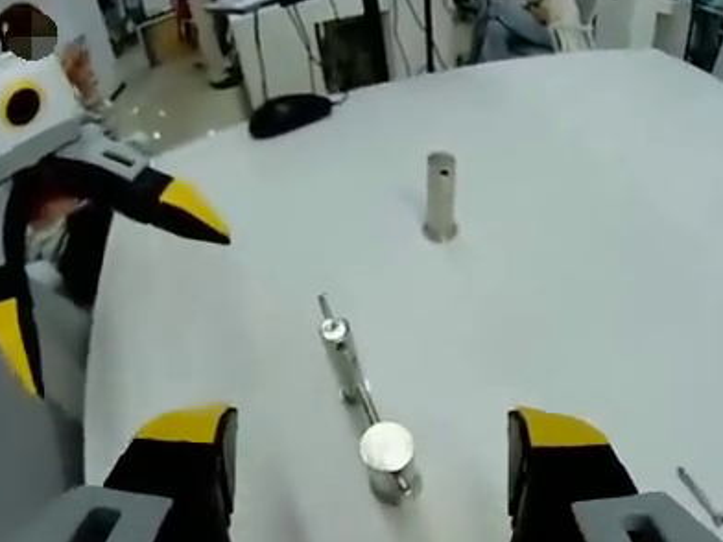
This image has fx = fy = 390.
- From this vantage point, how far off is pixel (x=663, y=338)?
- Approximately 19.7 cm
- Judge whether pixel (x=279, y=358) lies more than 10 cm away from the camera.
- Yes
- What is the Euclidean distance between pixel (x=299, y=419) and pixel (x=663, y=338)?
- Approximately 23.3 cm
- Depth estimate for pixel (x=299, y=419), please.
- Approximately 20.4 cm
